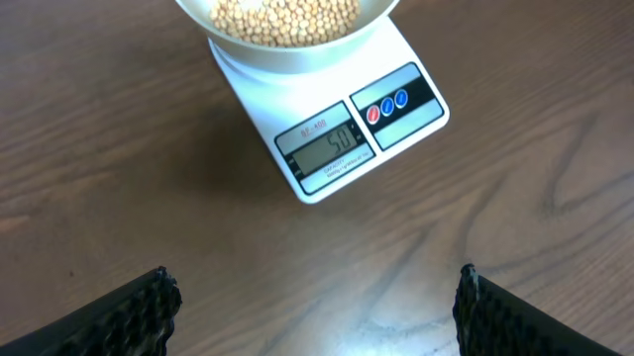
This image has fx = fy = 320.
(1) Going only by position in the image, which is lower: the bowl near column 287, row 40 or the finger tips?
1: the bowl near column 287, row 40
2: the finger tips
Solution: 2
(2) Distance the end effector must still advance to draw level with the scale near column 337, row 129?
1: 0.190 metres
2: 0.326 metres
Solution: 1
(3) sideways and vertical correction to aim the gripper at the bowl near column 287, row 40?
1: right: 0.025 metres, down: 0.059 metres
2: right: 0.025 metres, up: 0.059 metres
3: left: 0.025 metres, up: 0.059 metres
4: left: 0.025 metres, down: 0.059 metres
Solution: 3
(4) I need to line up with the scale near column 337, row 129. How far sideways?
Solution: right: 0.015 metres
